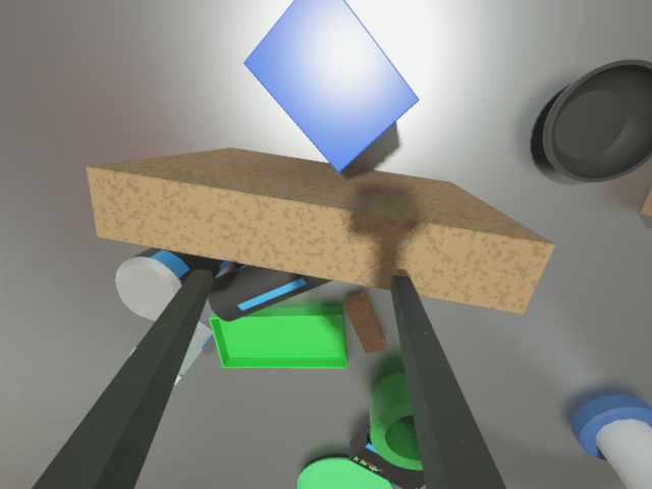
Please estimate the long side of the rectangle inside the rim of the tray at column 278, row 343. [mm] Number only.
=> 159
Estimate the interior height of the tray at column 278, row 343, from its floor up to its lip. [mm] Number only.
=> 16
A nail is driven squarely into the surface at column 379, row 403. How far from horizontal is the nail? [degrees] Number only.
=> 0
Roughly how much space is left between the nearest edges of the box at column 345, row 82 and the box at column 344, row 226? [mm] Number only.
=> 10
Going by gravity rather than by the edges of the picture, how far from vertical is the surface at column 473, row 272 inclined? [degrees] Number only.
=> 90
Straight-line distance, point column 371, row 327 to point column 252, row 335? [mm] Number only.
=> 156
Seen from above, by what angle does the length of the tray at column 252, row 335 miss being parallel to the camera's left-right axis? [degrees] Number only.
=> 6
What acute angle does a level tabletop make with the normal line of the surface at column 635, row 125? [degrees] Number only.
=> 49
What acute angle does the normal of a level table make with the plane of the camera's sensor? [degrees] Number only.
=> 68
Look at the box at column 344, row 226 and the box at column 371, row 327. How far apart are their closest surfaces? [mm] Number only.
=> 99
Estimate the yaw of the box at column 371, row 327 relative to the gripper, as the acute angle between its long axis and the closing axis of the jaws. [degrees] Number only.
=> 65
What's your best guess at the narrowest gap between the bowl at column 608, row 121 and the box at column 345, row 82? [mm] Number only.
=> 119
